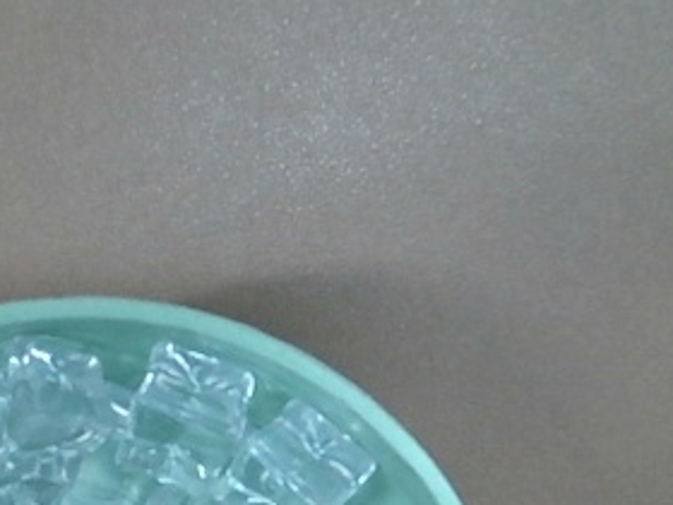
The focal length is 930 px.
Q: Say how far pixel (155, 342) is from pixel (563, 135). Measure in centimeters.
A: 9.6 centimetres
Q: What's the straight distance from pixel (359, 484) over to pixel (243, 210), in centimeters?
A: 6.1 centimetres
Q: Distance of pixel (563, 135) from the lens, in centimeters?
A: 20.0 centimetres
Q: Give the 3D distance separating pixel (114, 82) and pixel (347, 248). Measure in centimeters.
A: 5.7 centimetres
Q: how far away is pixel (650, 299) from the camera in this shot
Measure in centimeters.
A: 20.4 centimetres
